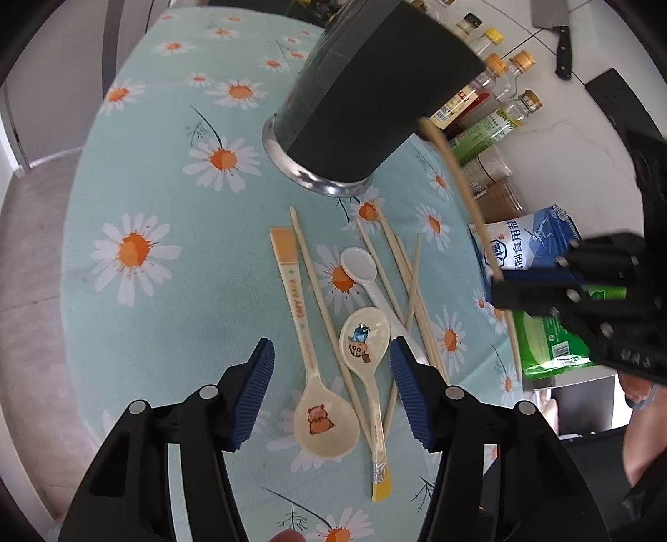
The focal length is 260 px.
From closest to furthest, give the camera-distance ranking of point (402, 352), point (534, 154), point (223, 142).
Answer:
point (402, 352) < point (223, 142) < point (534, 154)

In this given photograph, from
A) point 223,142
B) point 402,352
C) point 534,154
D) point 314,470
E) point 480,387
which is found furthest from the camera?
point 534,154

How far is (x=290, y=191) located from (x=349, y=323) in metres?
0.11

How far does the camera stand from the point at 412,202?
0.898 ft

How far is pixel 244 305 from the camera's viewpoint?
150mm

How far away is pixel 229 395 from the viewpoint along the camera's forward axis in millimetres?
74

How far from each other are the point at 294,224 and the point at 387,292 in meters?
0.09

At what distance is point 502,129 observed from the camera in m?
0.28

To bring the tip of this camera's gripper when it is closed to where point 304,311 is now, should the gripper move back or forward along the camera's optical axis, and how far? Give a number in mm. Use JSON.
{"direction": "forward", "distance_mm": 34}

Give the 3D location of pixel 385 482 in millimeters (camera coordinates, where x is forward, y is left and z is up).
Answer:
(145, -37, -150)

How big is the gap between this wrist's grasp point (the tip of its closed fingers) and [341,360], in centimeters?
4.4

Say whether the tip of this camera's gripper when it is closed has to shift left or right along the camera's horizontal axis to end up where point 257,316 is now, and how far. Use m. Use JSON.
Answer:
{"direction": "left", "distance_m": 0.048}

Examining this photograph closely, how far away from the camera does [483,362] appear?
0.26m

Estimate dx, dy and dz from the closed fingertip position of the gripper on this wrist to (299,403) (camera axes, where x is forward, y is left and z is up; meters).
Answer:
(0.015, 0.022, -0.042)

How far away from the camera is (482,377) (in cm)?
24.7

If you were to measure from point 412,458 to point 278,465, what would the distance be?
4.56 inches

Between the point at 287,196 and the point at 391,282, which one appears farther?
the point at 391,282

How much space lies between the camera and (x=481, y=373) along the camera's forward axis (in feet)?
0.82

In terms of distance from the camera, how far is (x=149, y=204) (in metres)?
0.13

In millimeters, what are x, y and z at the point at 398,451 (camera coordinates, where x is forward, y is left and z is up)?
(167, -50, -137)

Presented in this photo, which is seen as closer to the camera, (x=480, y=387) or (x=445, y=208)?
(x=480, y=387)

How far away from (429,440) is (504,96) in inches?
17.54

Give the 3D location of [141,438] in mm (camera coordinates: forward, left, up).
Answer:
(46, 55, -45)

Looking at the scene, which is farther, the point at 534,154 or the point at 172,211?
the point at 534,154

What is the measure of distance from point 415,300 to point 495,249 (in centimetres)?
16.6

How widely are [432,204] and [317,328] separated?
0.731 feet

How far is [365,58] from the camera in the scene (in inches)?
4.27
